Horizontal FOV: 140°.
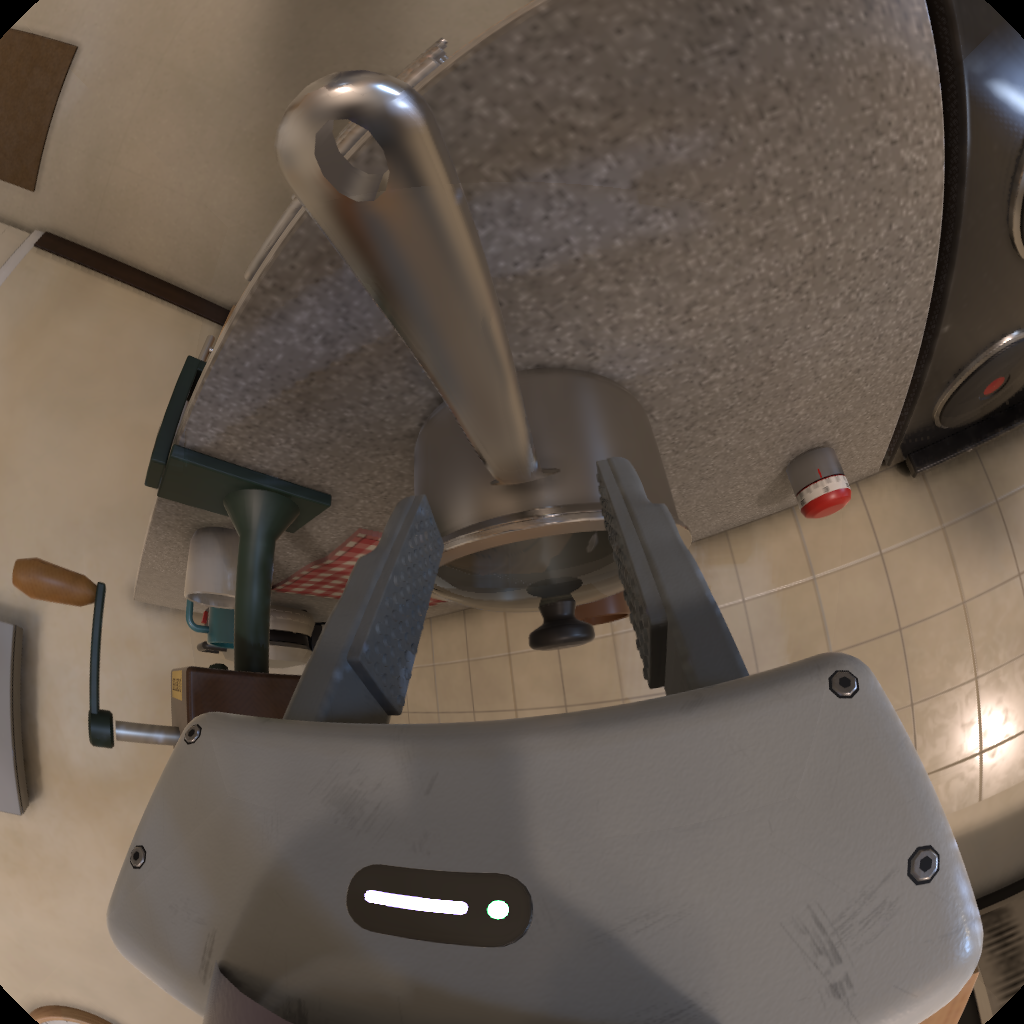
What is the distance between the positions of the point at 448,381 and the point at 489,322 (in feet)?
0.07

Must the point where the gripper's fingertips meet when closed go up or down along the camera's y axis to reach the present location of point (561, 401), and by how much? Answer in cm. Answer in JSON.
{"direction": "up", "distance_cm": 5.1}

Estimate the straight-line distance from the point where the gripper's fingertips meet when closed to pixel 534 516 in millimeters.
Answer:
41

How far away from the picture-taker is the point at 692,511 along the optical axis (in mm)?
476

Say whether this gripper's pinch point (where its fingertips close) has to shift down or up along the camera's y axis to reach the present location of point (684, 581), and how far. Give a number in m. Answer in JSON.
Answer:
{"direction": "down", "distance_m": 0.020}

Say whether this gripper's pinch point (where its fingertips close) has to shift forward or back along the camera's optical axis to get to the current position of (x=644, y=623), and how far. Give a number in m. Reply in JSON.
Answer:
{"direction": "back", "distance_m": 0.074}

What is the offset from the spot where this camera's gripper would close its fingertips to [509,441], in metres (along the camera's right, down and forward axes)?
(-0.002, -0.016, -0.013)

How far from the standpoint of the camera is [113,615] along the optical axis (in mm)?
580

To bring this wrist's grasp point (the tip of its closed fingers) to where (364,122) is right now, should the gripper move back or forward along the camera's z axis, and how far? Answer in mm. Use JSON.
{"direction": "back", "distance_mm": 110}

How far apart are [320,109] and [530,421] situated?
0.593ft

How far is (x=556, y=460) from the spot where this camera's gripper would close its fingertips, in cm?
6.0

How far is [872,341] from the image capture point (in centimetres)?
20.4

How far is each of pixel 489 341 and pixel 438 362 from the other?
0.01 metres

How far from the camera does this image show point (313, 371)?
0.20 meters

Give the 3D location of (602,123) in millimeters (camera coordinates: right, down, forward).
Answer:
(32, -137, 101)

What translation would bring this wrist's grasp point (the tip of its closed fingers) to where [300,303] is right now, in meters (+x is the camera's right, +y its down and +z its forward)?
(-0.099, -0.090, 0.014)

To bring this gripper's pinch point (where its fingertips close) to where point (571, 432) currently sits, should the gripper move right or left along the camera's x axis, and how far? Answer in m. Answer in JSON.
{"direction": "right", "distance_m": 0.028}

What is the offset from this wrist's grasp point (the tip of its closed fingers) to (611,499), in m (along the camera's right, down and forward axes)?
(0.025, 0.003, -0.039)

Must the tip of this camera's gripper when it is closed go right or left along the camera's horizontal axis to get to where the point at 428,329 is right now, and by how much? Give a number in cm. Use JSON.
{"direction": "left", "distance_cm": 1.9}

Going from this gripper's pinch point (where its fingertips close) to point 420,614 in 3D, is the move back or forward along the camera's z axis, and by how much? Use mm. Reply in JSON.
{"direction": "back", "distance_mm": 33}
